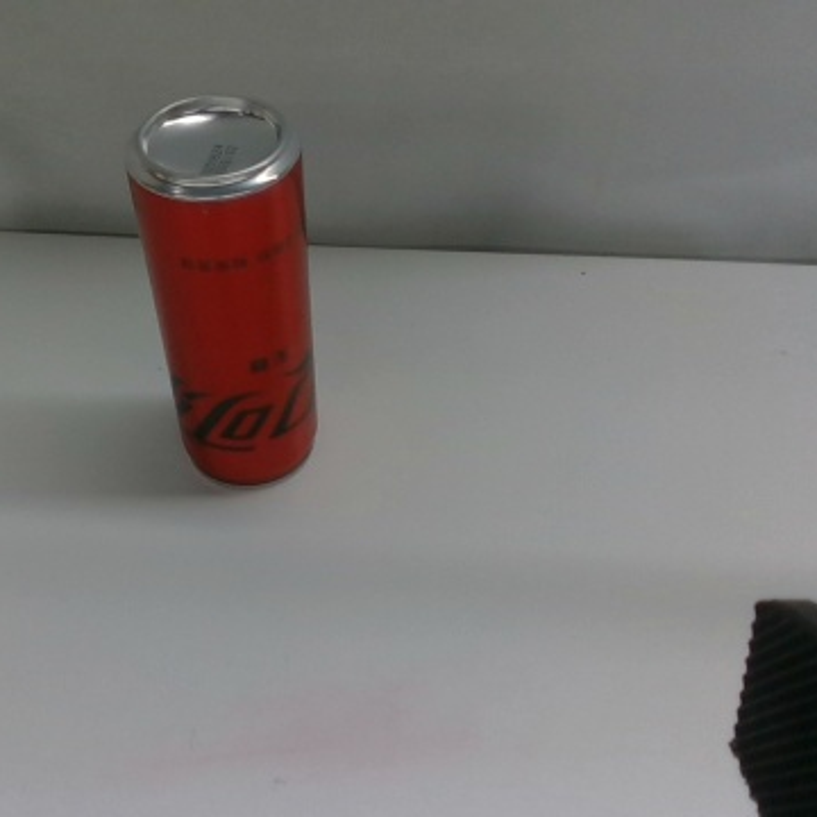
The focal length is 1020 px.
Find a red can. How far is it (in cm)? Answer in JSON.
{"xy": [216, 169], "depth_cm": 32.2}
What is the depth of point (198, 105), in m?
0.348
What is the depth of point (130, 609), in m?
0.384
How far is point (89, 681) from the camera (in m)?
0.364
